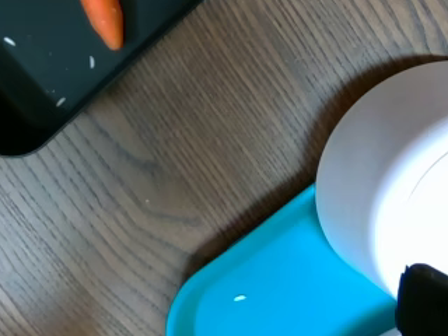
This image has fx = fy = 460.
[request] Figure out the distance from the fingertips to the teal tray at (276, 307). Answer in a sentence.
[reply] The teal tray at (276, 307) is located 172 mm from the end effector's fingertips.
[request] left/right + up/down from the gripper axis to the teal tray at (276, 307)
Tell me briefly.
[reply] Shift 51 mm to the right and 126 mm down.
